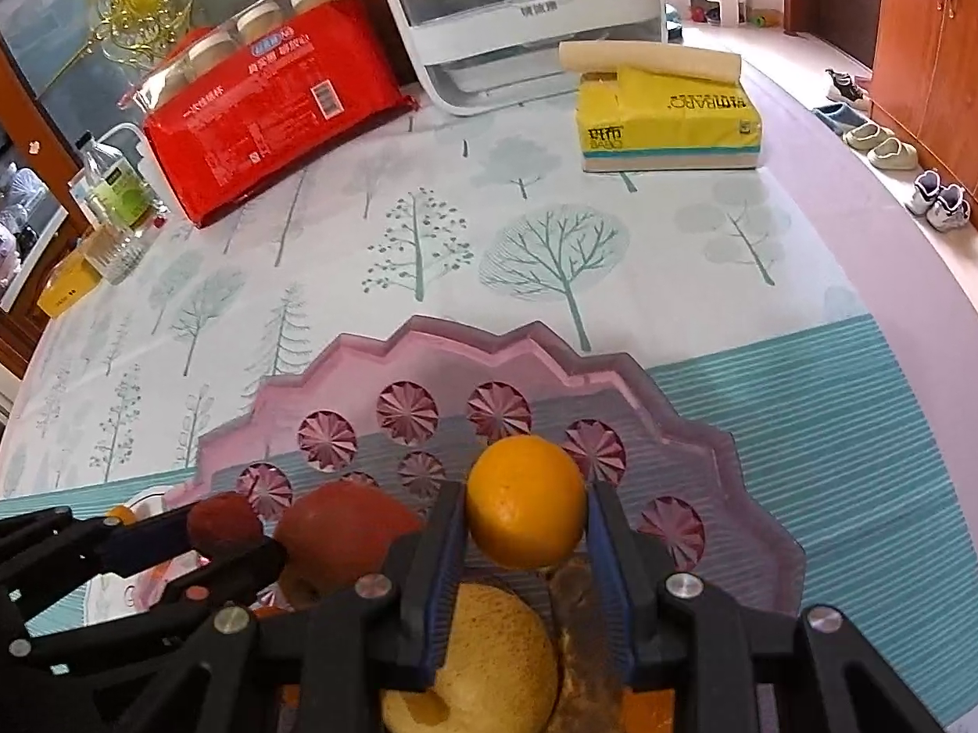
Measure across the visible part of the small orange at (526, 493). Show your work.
Physical size ≈ 3.4 cm
Edge pixels: (526, 434), (526, 570)
Apparent size = 570 − 434 = 136 px
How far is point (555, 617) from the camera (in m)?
0.15
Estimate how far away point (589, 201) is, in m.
0.32
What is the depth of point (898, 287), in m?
0.23
